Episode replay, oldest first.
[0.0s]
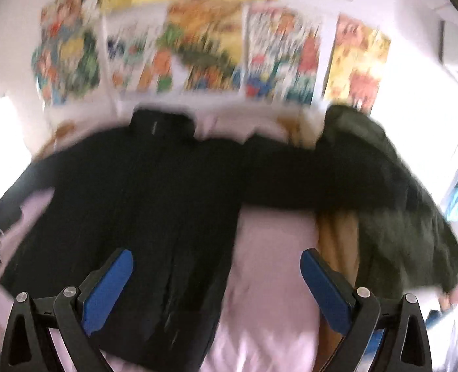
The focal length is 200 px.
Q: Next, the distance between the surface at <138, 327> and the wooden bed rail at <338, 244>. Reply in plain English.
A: About 0.404m, straight-line.
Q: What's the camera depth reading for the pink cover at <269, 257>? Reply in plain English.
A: It's about 0.375m away.
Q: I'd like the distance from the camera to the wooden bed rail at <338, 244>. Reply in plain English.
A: It's 0.365m away.
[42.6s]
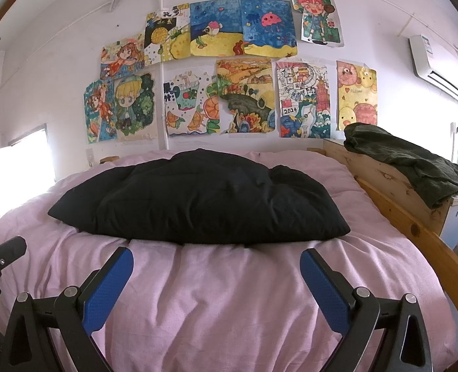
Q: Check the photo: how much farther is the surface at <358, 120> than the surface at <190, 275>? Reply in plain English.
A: Close to 0.617m.
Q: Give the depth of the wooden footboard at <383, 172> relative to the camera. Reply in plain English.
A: Maybe 0.415m.
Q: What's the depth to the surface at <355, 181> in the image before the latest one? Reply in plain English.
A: I'd estimate 0.385m.
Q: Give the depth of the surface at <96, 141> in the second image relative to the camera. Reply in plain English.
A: Approximately 0.992m.
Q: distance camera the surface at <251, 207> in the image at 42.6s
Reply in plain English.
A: The depth is 0.258m.
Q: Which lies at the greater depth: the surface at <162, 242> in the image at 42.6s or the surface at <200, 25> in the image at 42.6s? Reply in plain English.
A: I'd go with the surface at <200, 25> in the image at 42.6s.
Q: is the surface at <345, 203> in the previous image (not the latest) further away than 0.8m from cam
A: nope
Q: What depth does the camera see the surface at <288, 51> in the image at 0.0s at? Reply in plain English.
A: I'd say 0.602m.
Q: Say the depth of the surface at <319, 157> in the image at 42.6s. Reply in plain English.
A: That's 0.654m.
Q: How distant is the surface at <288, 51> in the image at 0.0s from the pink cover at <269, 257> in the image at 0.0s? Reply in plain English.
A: Just about 0.702m.
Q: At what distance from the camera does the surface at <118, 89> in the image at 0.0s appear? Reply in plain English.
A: The depth is 0.701m.
